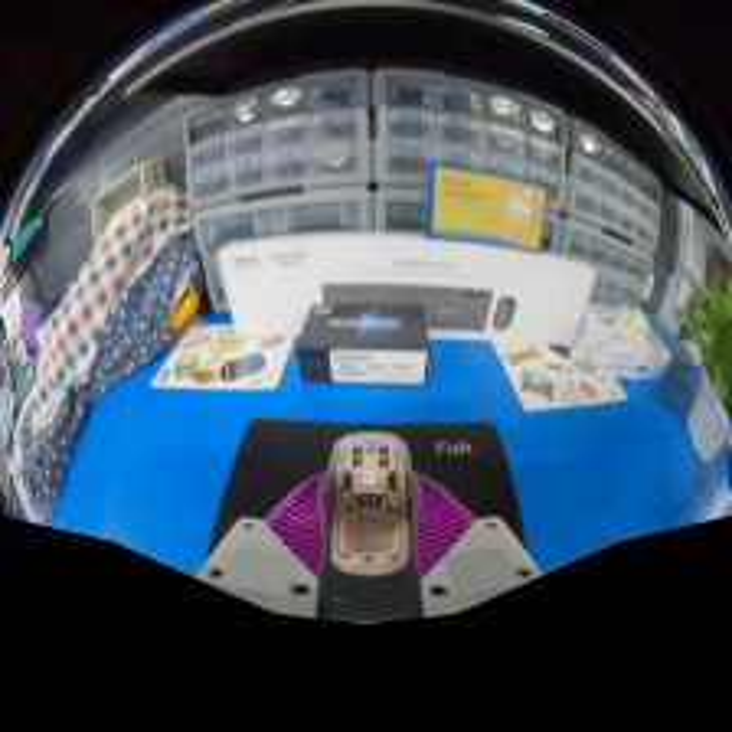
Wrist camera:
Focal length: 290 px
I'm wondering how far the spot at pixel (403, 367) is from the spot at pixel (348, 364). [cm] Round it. about 6 cm
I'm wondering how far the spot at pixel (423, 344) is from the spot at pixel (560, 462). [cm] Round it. about 20 cm
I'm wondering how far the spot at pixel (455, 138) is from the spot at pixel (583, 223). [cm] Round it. about 24 cm
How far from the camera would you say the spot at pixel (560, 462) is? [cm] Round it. about 23 cm
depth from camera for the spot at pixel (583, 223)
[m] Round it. about 0.31 m
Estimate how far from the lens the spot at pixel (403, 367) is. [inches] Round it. about 12 in
